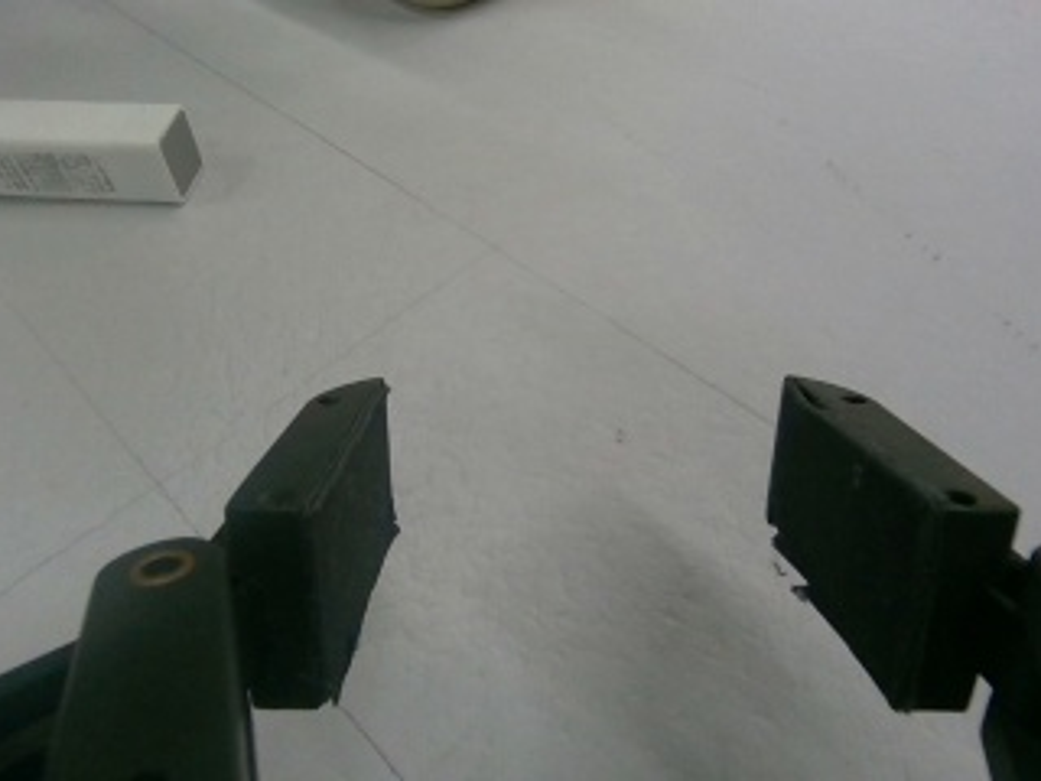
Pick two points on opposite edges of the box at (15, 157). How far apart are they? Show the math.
Physical size ~ 2.4 cm
Edge pixels: (14, 195), (17, 101)
Size in the image = sqrt((17 - 14)**2 + (195 - 101)**2) = 94 px
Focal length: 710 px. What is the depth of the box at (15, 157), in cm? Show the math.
Depth = focal length * physical size / size in the image = 710 * 2.4 / 94 = 18.1 cm
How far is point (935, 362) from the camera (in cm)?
15.3
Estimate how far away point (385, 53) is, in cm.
23.6
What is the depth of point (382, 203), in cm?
18.8
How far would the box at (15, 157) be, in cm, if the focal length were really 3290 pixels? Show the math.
Depth = focal length * physical size / size in the image = 3290 * 2.4 / 94 = 84.0 cm
